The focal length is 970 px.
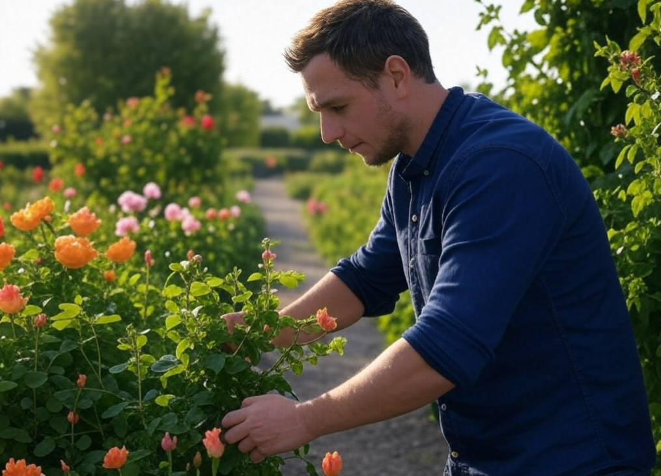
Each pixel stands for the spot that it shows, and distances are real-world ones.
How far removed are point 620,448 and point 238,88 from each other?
4774 centimetres

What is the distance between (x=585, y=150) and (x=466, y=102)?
3.91ft

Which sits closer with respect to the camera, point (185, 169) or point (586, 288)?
point (586, 288)

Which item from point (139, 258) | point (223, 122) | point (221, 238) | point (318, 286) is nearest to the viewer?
point (318, 286)

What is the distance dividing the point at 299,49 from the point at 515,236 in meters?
0.69

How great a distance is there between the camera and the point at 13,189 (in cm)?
1352

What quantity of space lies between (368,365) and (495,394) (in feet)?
1.08

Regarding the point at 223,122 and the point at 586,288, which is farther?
the point at 223,122

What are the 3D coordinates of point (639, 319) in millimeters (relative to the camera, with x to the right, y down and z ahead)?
(913, 241, 2855)

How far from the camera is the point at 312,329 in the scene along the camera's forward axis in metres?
2.20

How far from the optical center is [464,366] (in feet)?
6.21

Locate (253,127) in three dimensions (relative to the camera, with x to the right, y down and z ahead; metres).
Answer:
(-3.84, -5.53, 48.25)

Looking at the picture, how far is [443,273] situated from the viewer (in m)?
1.96

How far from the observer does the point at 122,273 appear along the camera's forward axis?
10.9 feet

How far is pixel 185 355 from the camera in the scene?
215cm

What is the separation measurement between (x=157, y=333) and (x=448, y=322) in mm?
1130

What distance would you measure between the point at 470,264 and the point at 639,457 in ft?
2.21

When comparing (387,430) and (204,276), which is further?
(387,430)

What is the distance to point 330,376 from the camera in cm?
668

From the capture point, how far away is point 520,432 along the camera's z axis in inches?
84.8

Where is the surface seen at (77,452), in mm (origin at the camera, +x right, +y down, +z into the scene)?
(-620, 525, 2367)

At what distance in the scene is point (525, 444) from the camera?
2.14 m

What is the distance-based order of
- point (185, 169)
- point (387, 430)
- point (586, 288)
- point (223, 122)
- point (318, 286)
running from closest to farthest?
point (586, 288)
point (318, 286)
point (387, 430)
point (185, 169)
point (223, 122)
